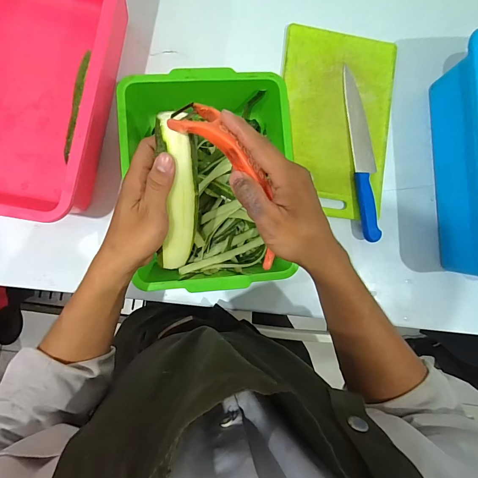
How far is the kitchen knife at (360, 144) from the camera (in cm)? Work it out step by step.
Opposite edges: (350, 69), (370, 242)
Real size across the line of sight ≈ 30.6 cm
Size in pixels = √((370 − 350)² + (242 − 69)²) = 174 px
Focal length ≈ 310 px
Depth = focal length × real size / size in pixels = 310 × 30.6 / 174 = 54.5 cm
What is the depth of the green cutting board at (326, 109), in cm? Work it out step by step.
Opposite edges: (346, 34), (327, 215)
Real size across the line of sight ≈ 32.6 cm
Size in pixels = √((346 − 327)² + (215 − 34)²) = 182 px
Depth = focal length × real size / size in pixels = 310 × 32.6 / 182 = 55.5 cm
